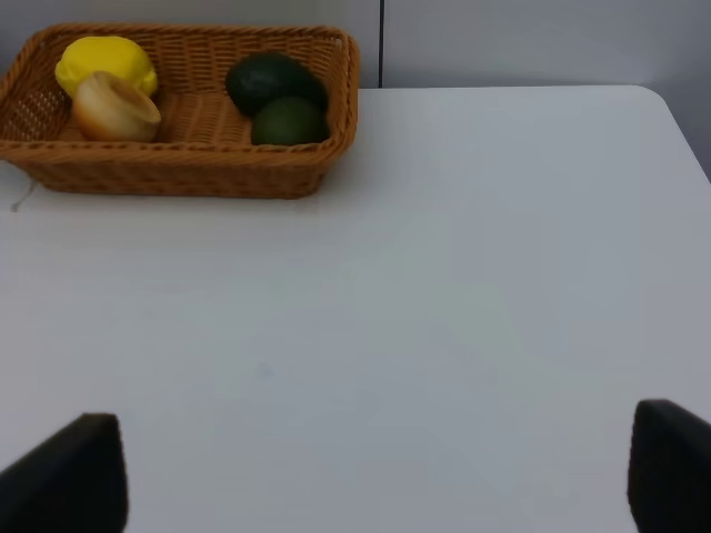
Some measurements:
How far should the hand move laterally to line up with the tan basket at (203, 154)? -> It's 0.11m left.
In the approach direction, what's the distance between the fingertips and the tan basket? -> The tan basket is 0.40m ahead.
